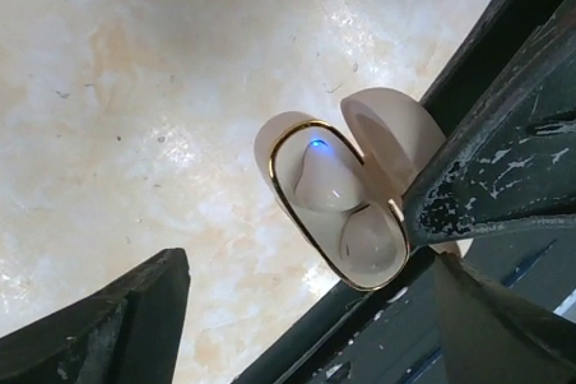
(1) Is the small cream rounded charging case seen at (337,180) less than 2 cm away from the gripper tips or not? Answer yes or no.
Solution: no
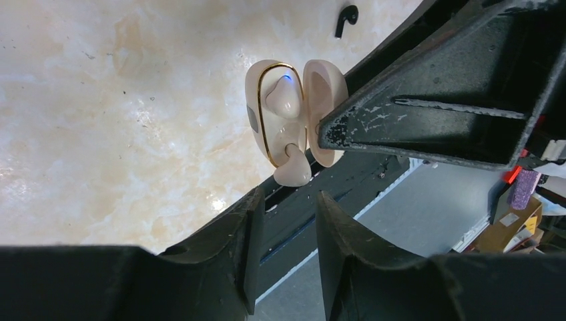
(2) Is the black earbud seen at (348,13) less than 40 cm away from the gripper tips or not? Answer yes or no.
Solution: yes
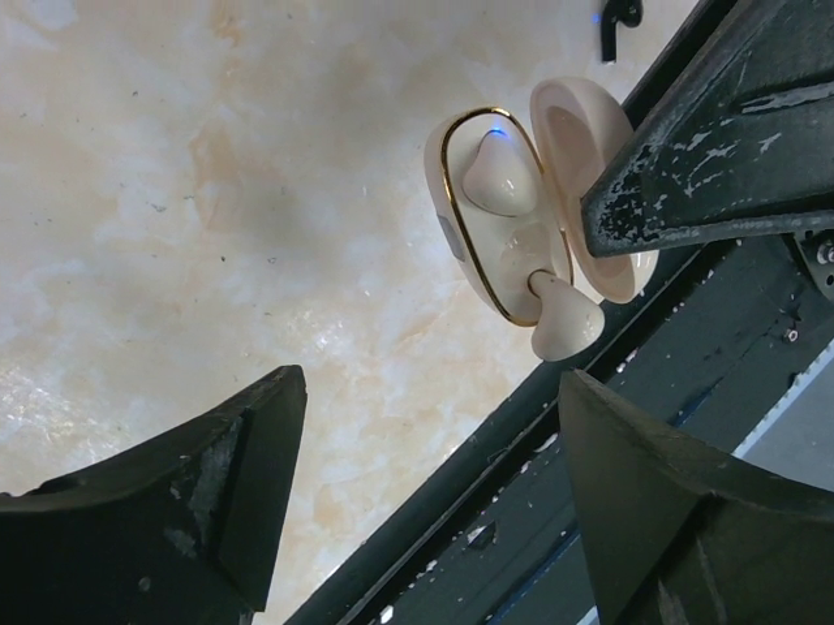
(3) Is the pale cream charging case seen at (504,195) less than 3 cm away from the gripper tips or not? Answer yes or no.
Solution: no
